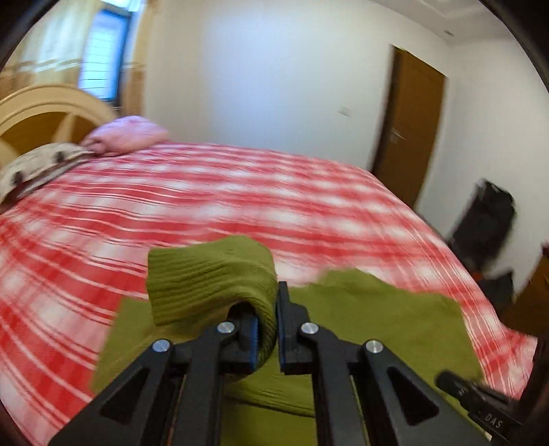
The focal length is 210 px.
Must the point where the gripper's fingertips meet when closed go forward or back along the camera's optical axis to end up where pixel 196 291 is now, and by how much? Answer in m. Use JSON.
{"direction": "back", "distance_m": 0.031}

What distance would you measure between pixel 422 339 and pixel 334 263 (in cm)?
20.8

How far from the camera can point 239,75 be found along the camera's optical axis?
66.34 inches

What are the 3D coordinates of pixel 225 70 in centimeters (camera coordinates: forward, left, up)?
(164.9, 43.8, 167.7)

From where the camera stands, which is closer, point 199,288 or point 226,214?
point 199,288

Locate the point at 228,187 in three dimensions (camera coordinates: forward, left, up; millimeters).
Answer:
(600, 119, 135)

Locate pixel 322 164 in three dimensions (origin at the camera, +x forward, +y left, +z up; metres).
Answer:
(1.123, -0.306, 0.393)

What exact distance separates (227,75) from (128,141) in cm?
138.5

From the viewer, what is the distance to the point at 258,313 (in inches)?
3.42

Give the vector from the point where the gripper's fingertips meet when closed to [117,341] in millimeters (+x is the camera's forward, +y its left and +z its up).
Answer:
(40, 172, -88)

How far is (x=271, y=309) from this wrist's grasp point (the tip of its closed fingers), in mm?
40

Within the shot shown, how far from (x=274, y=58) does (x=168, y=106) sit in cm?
123.7

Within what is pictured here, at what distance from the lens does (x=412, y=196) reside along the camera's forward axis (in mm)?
2249

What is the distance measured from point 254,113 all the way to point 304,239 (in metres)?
1.970

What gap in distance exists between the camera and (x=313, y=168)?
0.989 m

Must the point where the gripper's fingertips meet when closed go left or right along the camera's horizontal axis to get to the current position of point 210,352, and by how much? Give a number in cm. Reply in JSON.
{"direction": "left", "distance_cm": 1.9}

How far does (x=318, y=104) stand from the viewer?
185.7cm

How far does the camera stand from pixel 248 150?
4.010 ft

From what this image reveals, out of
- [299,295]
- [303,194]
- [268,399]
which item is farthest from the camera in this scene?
[303,194]

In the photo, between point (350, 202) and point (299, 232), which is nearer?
point (299, 232)

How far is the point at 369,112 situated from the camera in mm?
1853

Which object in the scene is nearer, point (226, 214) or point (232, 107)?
point (226, 214)

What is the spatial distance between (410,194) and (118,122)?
10.246ft

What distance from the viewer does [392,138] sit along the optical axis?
6.067ft

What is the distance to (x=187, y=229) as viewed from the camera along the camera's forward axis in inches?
15.62

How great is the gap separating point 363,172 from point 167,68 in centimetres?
218.1

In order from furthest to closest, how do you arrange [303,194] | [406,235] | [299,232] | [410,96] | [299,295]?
[410,96] → [303,194] → [406,235] → [299,232] → [299,295]
